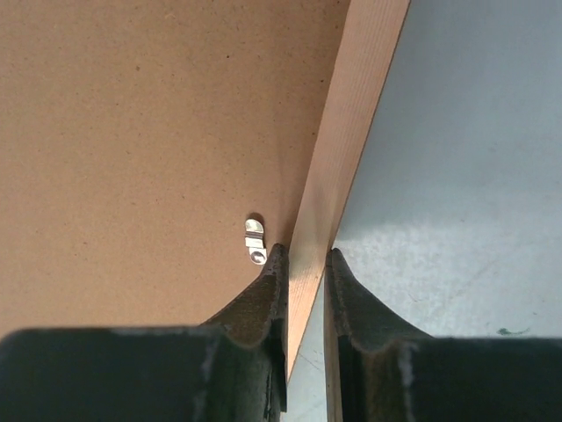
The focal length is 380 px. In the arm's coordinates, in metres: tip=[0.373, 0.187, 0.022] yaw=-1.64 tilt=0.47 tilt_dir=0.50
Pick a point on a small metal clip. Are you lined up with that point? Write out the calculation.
Small metal clip: at (254, 228)
Spot straight below the gripper: (312, 247)
Offset right in the picture ≈ -0.026 m
Offset up in the picture ≈ 0.003 m
Picture right, in the arm's axes = (cos(yaw), sin(yaw)) = (cos(-1.64), sin(-1.64)) = (-0.069, -0.998)
Picture up, in the arm's axes = (-sin(yaw), cos(yaw)) = (0.998, -0.069)
Move = offset right · picture right + offset up · picture up = -0.026 · (-0.069, -0.998) + 0.003 · (0.998, -0.069) = (0.005, 0.026) m
Goal = tip + move = (0.373, 0.187) + (0.005, 0.026) = (0.378, 0.213) m
Length of the move = √(0.005² + 0.026²) = 0.026 m
Lined up (within 0.02 m)? 0.026 ≥ 0.02, so no
